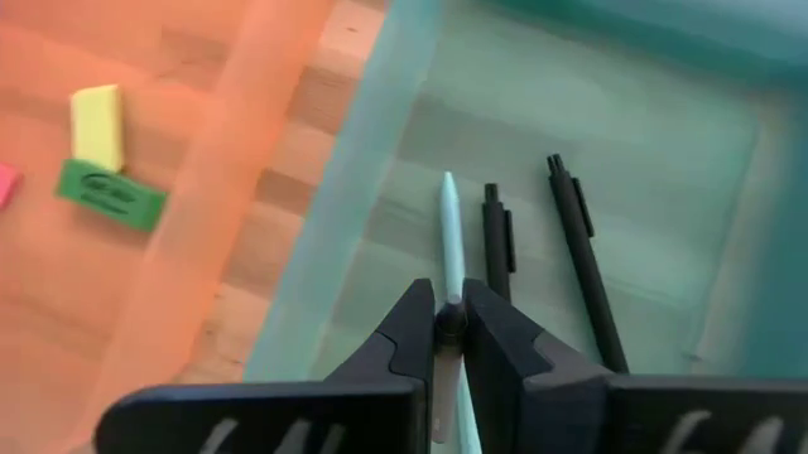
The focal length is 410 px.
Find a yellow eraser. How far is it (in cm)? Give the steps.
Pixel: (96, 101)
Opposite edges: (73, 130), (122, 128)
Apparent size = √((122 − 73)² + (130 − 128)²) = 49 px
Physical size ≈ 2.3 cm
Depth = focal length × physical size ÷ apparent size = 410 × 2.3 ÷ 49 = 19.2 cm
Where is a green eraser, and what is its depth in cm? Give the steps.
Pixel: (102, 189)
Opposite edges: (61, 174), (159, 213)
Apparent size = √((159 − 61)² + (213 − 174)²) = 105 px
Physical size ≈ 4.8 cm
Depth = focal length × physical size ÷ apparent size = 410 × 4.8 ÷ 105 = 18.7 cm
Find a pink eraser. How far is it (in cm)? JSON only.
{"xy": [13, 178], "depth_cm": 20.6}
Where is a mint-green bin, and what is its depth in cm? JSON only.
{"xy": [506, 83], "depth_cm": 20.8}
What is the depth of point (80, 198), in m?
0.193
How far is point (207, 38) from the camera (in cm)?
21.5
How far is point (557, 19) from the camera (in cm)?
20.5
